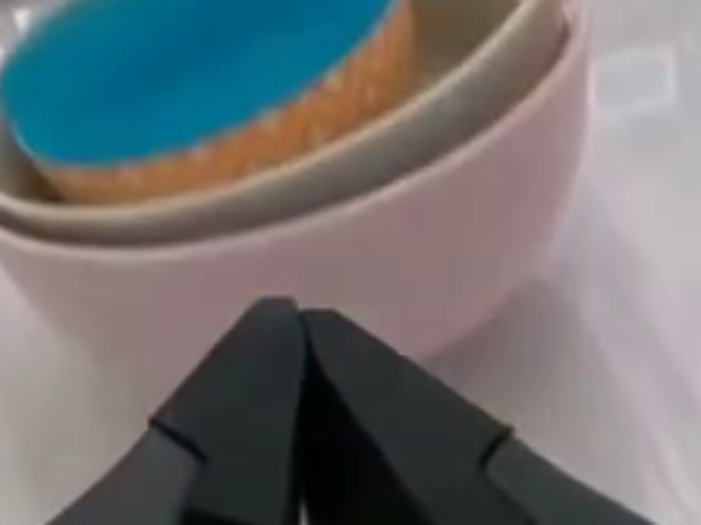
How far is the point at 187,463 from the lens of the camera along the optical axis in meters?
0.069

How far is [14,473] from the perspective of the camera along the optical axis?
318 millimetres

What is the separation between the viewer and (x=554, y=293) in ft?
1.108

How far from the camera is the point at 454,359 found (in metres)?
0.321

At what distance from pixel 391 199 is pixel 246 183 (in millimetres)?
32

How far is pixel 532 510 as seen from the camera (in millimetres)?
67

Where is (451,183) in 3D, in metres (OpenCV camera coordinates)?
(0.021, -0.018, 0.229)

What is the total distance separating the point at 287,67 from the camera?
263mm

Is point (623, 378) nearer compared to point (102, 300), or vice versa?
point (102, 300)

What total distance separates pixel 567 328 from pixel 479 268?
7.8 centimetres

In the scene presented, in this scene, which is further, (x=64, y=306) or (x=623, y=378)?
(x=623, y=378)

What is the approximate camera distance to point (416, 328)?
0.848 ft

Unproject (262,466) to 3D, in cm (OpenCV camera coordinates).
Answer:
(-0.6, 1.4, 6.9)

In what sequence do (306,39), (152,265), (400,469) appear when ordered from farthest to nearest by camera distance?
(306,39) > (152,265) > (400,469)

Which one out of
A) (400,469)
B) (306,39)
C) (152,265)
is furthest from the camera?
(306,39)

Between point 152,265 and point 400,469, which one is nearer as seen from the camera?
point 400,469

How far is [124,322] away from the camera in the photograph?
0.241 m

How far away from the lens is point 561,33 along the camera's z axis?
10.08 inches

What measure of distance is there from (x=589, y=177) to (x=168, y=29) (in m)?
0.163

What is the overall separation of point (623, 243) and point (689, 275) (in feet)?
0.082

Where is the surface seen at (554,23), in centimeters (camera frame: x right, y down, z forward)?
(4.9, -5.8, 25.2)

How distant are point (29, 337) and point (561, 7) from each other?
22.8cm

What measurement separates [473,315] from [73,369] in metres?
0.156
